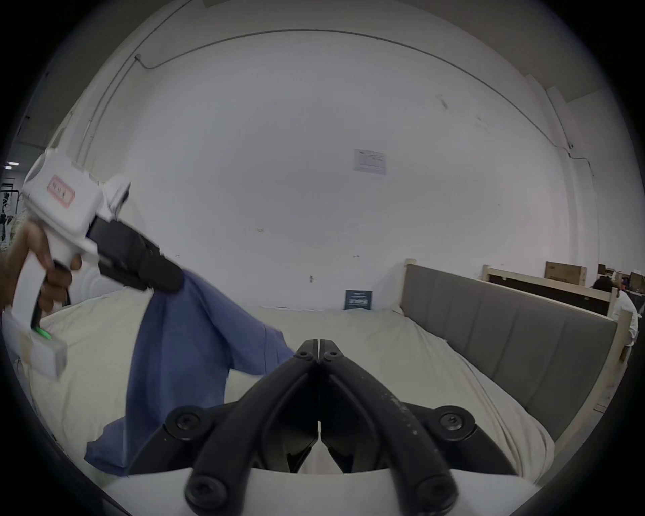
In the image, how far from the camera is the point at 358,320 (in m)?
0.969

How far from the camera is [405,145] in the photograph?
1.144 meters

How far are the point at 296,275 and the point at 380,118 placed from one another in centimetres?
128.3

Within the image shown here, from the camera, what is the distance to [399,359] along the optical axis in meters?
0.569

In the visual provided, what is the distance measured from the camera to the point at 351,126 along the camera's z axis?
1.114 m

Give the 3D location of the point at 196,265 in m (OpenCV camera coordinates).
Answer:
(-0.868, 0.045, 1.128)

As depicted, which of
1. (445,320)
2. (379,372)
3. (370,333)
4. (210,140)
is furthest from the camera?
(210,140)

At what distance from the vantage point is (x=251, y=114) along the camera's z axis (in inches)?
41.62

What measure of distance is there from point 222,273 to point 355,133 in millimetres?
1303

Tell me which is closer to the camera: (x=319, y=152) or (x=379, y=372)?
(x=379, y=372)

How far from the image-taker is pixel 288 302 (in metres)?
1.182

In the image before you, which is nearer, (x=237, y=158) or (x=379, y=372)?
(x=379, y=372)

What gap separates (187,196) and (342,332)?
52.25 inches

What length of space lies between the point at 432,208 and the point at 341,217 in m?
0.672

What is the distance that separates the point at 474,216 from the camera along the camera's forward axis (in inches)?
47.55

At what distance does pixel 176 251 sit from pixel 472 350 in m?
1.723

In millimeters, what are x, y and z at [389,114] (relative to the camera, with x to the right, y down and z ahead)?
(501, -1085, 1117)

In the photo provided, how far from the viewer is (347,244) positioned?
3.869 feet

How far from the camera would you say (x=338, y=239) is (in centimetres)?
117.4

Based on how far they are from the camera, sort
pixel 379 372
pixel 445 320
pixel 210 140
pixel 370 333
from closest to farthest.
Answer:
pixel 379 372 → pixel 445 320 → pixel 370 333 → pixel 210 140

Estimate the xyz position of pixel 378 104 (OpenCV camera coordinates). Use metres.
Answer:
(0.427, -1.171, 1.106)

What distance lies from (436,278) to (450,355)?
14.52 inches
